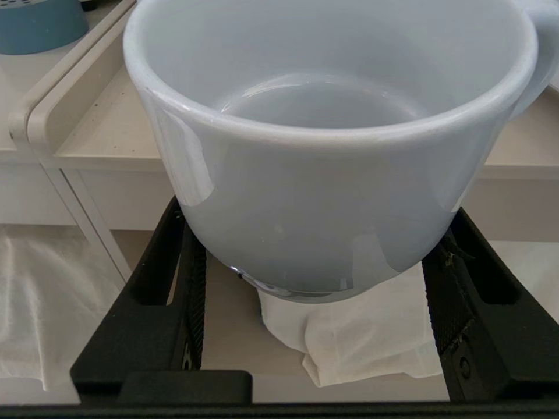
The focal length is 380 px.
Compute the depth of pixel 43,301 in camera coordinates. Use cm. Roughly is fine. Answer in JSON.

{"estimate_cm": 63}

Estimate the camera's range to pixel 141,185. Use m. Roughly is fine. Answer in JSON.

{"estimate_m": 0.32}

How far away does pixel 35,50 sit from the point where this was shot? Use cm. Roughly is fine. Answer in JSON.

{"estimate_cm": 43}

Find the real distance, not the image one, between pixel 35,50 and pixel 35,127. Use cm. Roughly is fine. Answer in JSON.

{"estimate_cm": 21}

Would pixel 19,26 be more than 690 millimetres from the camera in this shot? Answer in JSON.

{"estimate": false}

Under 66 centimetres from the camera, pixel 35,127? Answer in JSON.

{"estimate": true}

